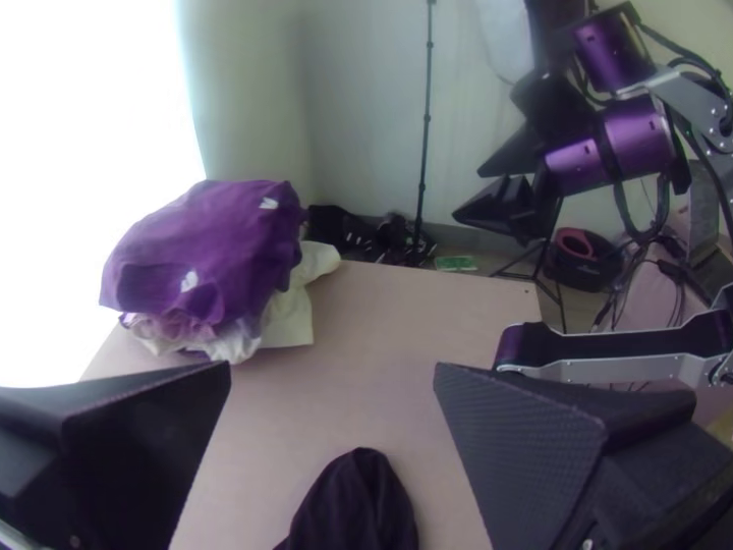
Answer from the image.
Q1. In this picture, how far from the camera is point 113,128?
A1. 22.5 inches

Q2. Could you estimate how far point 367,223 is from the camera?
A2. 81.5 inches

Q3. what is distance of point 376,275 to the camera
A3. 24.9 inches

